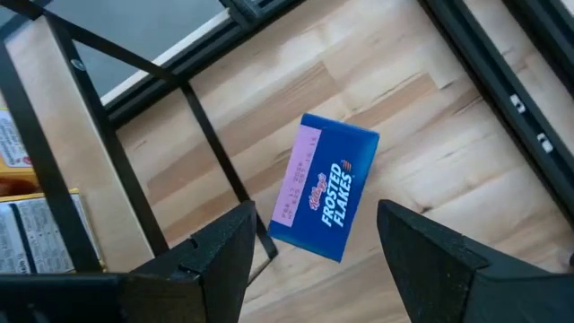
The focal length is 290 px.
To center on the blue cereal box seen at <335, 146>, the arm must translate right.
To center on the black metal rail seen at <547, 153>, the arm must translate right.
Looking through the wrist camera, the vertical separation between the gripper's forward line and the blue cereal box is 9 mm up.
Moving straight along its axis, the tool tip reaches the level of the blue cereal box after 53 mm.
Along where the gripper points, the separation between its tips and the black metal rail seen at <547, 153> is 117 mm.
